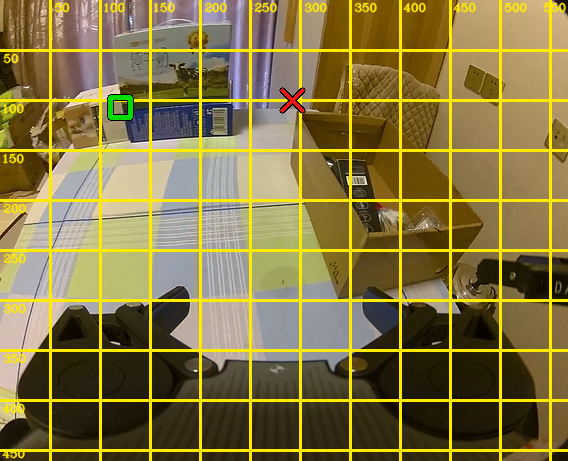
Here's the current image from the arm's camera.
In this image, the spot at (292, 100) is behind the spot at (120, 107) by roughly 50 cm.
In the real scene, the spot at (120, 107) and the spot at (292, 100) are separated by 72 cm, point to point.
